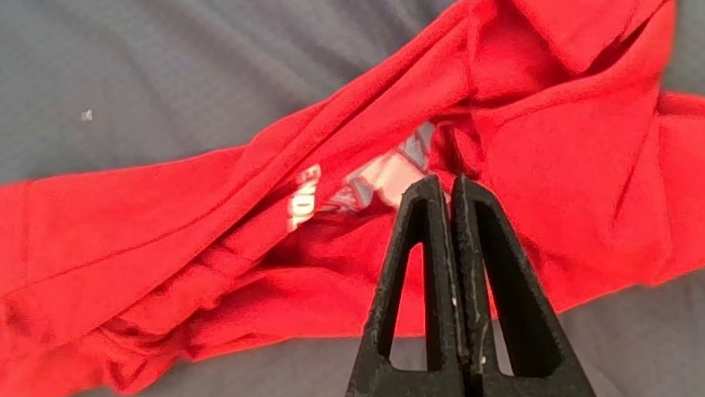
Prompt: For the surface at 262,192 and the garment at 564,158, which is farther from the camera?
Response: The more distant is the surface at 262,192.

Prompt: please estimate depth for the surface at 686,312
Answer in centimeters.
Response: Looks like 29.9 centimeters.

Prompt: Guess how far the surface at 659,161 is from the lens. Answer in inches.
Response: The depth is 10.7 inches.

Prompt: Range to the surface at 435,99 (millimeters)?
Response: Depth: 283 millimeters.

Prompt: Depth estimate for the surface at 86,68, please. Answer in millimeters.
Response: It's 389 millimeters away.

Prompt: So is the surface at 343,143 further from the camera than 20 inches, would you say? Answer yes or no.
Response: no

